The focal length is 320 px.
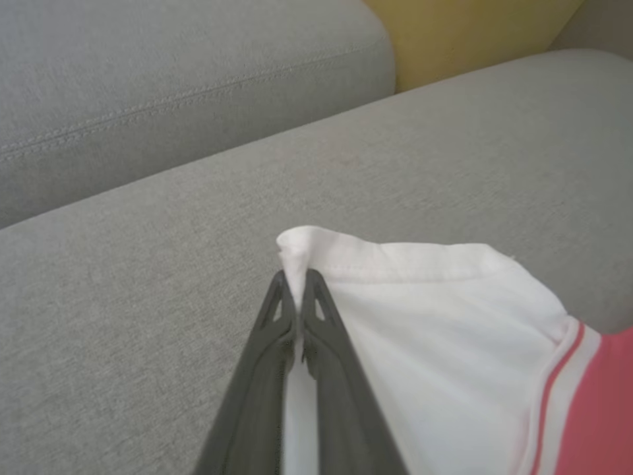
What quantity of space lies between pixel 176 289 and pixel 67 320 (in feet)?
0.164

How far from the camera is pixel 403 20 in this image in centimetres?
46.5

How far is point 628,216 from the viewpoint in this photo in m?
0.229

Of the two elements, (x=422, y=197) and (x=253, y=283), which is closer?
(x=253, y=283)

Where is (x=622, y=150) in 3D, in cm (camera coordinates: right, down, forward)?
(26.0, -7.4, 28.0)

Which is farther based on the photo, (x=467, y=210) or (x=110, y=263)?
(x=467, y=210)

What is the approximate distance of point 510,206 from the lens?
8.47 inches

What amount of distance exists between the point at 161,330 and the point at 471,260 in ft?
0.530

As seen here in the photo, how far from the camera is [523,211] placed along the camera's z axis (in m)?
0.215

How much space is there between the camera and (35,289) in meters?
0.145

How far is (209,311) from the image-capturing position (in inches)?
5.84

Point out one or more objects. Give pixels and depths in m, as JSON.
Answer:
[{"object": "white sleeve", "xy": [434, 310], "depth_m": 0.159}]

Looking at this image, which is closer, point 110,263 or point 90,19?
point 110,263

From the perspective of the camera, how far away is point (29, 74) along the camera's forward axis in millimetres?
251

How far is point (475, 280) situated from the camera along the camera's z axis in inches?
6.88

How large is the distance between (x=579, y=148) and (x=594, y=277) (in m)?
0.133

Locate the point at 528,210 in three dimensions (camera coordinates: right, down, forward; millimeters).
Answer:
(137, -17, 215)

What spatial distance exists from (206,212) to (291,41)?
263 mm
